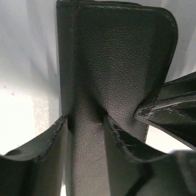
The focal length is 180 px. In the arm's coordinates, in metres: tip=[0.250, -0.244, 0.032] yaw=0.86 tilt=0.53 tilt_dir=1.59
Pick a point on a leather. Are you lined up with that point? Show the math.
Leather: pixel (106, 60)
Where the gripper would land: (86, 119)
Gap right in the picture ≈ 0.017 m
Gap up in the picture ≈ 0.049 m
Picture right, in the arm's axes = (cos(yaw), sin(yaw)) = (cos(0.86), sin(0.86)) = (0.652, 0.758)
Picture up, in the arm's axes = (-sin(yaw), cos(yaw)) = (-0.758, 0.652)
Move = gap right × picture right + gap up × picture up = 0.017 × (0.652, 0.758) + 0.049 × (-0.758, 0.652) = (-0.026, 0.045) m
Target = tip + move = (0.250, -0.244) + (-0.026, 0.045) = (0.224, -0.199) m
Distance to move = √((-0.026)² + 0.045²) = 0.052 m
Lined up (within 0.02 m)? 0.052 ≥ 0.02, so no
